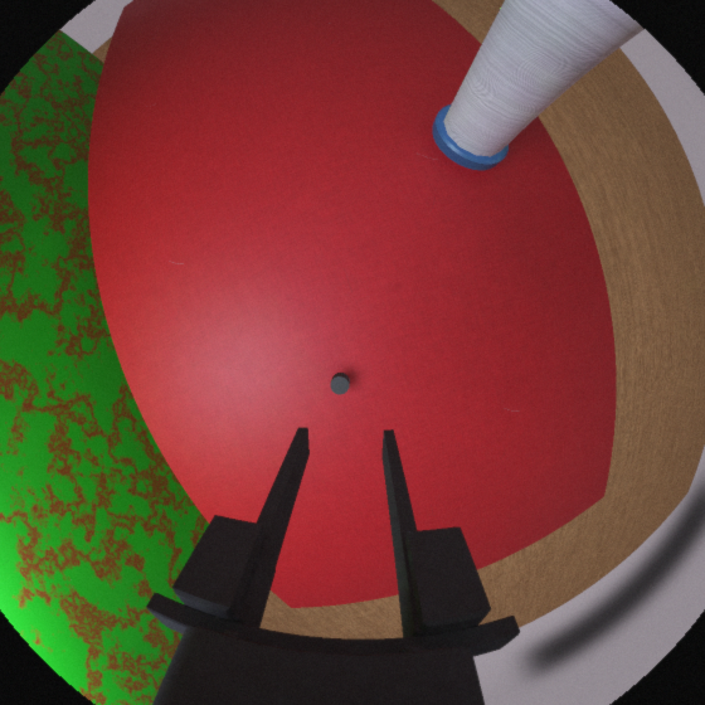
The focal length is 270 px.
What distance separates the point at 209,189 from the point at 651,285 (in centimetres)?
242.2

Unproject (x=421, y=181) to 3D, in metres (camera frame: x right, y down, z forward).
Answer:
(0.072, -0.178, 0.239)

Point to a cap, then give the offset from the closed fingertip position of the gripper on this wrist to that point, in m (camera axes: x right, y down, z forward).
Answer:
(340,383), offset (-0.008, -0.015, 0.131)

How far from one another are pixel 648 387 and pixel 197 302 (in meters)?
2.600

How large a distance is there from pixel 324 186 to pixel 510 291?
227mm

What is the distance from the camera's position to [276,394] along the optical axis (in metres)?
0.282

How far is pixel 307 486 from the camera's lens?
303 mm

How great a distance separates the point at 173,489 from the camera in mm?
492

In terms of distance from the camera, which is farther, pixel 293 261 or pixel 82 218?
pixel 82 218

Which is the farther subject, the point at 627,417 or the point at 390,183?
the point at 627,417

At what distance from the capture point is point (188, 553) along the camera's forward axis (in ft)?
1.396

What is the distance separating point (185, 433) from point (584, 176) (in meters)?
2.056

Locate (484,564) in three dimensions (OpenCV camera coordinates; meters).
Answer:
(0.232, 0.375, 0.336)

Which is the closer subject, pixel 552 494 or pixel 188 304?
pixel 188 304

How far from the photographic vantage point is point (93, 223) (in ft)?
0.799

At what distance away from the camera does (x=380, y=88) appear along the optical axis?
215mm

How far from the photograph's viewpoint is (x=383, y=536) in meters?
0.318

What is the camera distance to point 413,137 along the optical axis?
0.229 meters
